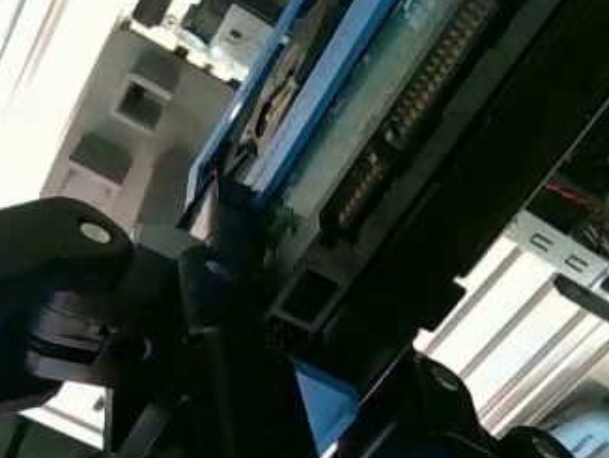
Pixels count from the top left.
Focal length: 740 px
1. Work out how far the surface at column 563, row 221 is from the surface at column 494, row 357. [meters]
Just about 0.262 m.
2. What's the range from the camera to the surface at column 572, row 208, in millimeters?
The depth is 362 mm.
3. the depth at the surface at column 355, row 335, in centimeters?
Somewhere near 12.4 cm.
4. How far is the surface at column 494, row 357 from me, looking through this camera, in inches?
Looks like 23.7 in.
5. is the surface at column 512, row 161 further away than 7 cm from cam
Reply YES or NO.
YES
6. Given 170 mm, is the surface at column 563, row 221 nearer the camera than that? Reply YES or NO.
NO
